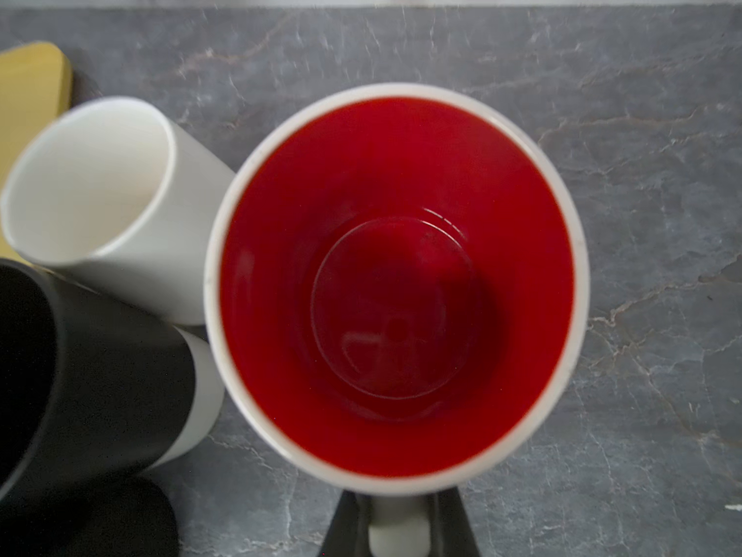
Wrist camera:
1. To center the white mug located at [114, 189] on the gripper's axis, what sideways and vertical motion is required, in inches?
left by 6in, then up by 2in
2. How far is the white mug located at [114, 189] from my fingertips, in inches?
8in
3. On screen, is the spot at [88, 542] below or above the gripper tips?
below
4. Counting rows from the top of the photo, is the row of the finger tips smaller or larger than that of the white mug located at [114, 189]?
larger
